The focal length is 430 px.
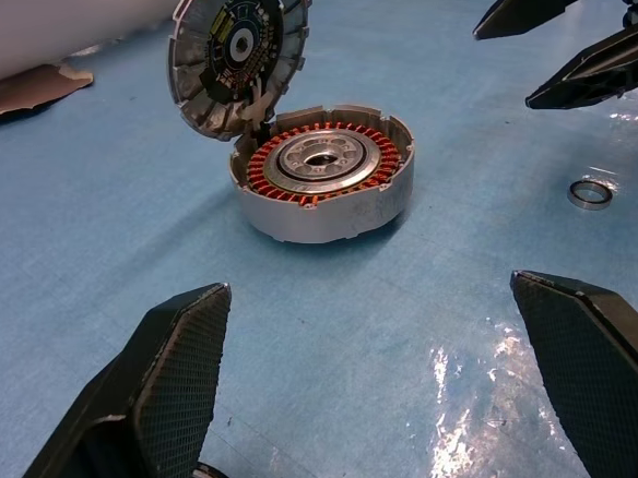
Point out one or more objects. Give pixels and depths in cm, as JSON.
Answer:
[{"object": "lid", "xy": [238, 51], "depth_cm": 19.9}]

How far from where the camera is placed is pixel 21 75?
38.3cm

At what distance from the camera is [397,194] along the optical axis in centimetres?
19.5

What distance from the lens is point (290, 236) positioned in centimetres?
19.4

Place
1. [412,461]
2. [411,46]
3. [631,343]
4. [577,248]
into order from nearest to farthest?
[631,343], [412,461], [577,248], [411,46]

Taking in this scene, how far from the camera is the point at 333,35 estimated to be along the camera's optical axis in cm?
37.5

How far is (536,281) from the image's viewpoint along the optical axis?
0.093m

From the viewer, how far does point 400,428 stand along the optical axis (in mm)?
139

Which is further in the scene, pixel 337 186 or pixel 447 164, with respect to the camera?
pixel 447 164

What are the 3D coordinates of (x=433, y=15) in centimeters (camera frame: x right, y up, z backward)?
(10.7, 20.9, -39.6)

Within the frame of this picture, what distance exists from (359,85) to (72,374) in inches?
9.53

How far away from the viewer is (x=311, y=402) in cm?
14.8

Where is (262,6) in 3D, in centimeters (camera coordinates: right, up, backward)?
(-2.5, 10.6, -19.4)

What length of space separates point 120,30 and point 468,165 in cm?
43.6

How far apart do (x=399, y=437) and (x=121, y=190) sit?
7.80 inches

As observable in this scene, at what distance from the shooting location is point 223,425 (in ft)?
0.478

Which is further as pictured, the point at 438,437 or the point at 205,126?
the point at 205,126
